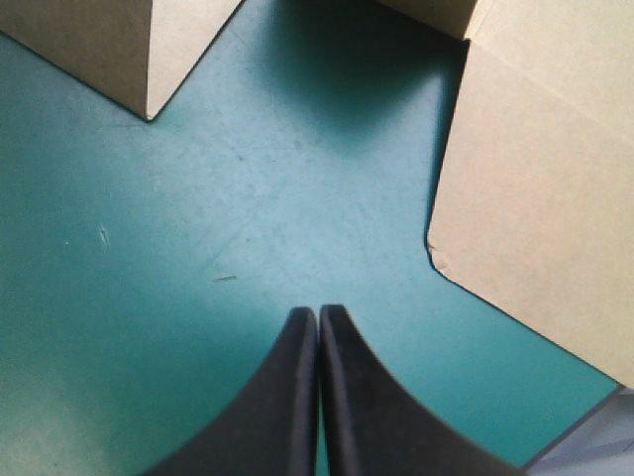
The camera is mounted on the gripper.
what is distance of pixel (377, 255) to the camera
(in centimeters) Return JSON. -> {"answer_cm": 20.7}
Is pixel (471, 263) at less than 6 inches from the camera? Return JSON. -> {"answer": false}
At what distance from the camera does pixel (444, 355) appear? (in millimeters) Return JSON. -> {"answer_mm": 202}
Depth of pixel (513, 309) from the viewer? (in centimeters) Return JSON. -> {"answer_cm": 21.0}
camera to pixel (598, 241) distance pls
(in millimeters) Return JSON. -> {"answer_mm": 222}
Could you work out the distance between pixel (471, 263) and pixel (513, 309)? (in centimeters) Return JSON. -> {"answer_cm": 2.6}
